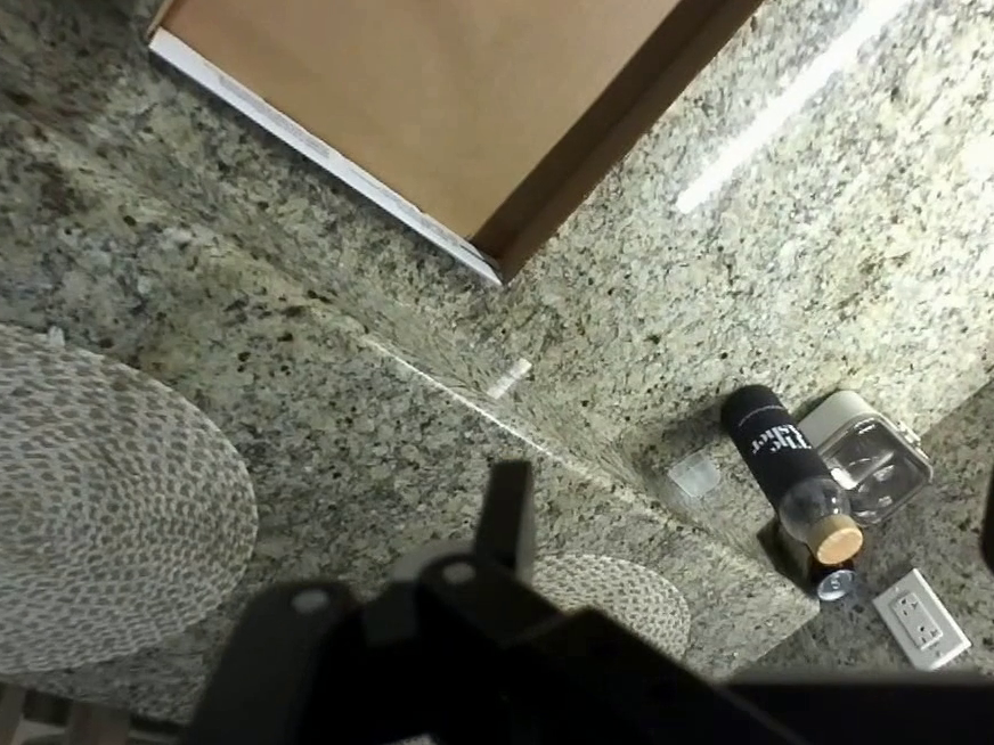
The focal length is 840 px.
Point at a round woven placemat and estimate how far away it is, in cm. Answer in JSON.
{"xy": [45, 502], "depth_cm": 66.6}
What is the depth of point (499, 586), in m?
0.113
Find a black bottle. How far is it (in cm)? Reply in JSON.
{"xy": [775, 445], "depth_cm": 89.6}
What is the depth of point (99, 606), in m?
0.749
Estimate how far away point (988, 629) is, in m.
0.953
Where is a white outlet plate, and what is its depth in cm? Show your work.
Pixel: (920, 620)
Edges: (895, 641), (944, 605)
Span in the image = √((944 - 895)² + (641 - 605)²) = 61 px
Real span ≈ 7.2 cm
Depth = focal length · real span / span in the image = 840 · 7.2 / 61 = 99.1 cm
